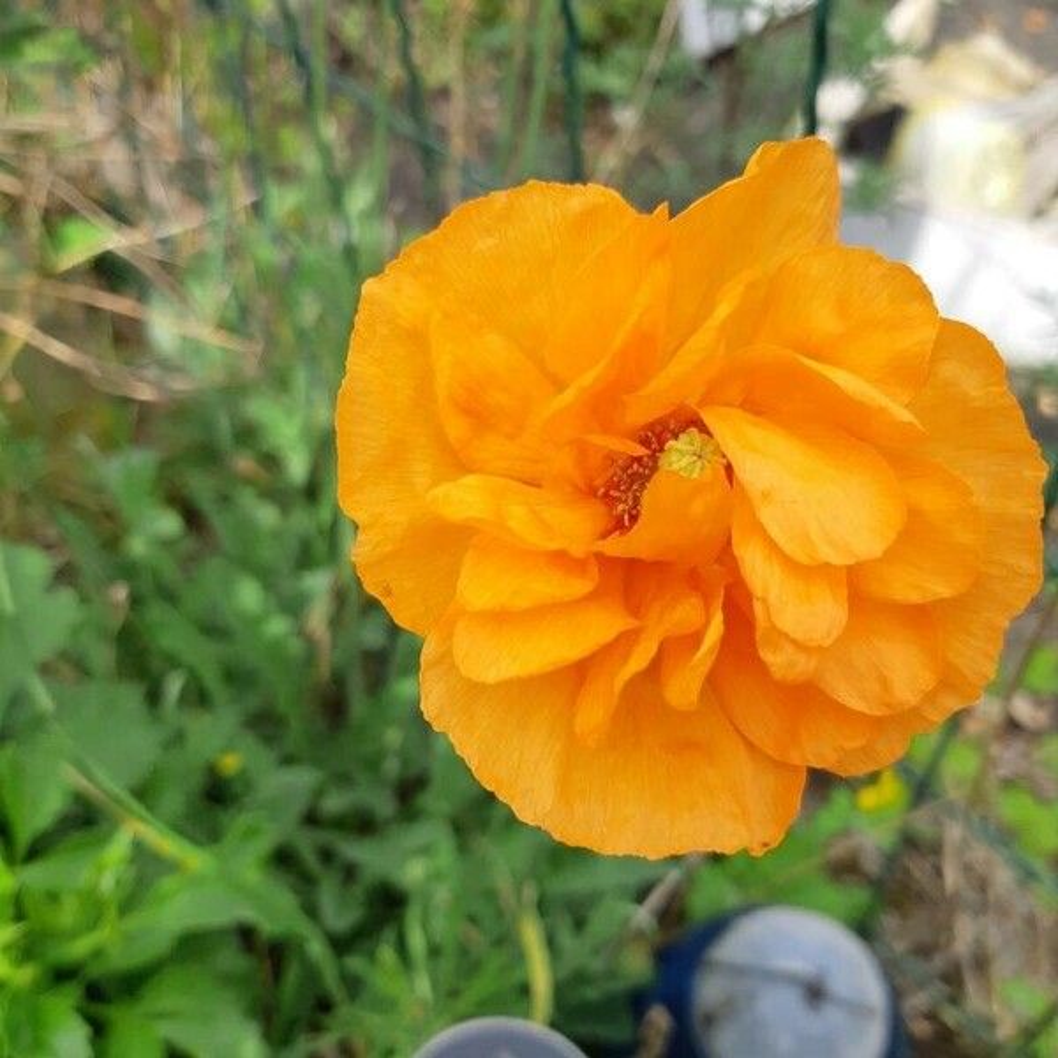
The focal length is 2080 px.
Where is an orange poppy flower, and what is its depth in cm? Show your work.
Location: (681, 499)
Opposite edges: (364, 288), (972, 695)
Apparent size = sqrt((972 - 364)^2 + (695 - 288)^2) = 732 px
True size: about 7.8 cm
Distance from the camera = focal length * true size / apparent size = 2080 * 7.8 / 732 = 22.2 cm
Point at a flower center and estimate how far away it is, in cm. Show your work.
Location: (658, 454)
Opposite edges: (607, 505), (704, 425)
Apparent size = sqrt((704 - 607)^2 + (505 - 425)^2) = 126 px
True size: about 1.4 cm
Distance from the camera = focal length * true size / apparent size = 2080 * 1.4 / 126 = 23.1 cm
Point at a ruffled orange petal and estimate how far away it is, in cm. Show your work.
Location: (1000, 501)
Opposite edges: (972, 328), (983, 688)
Apparent size = sqrt((983 - 972)^2 + (688 - 328)^2) = 360 px
True size: about 3.8 cm
Distance from the camera = focal length * true size / apparent size = 2080 * 3.8 / 360 = 22.0 cm
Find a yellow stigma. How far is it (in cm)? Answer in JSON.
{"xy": [690, 454], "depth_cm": 22.2}
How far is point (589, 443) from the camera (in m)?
0.229
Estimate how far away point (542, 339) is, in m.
0.227
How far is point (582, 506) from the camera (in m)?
0.229
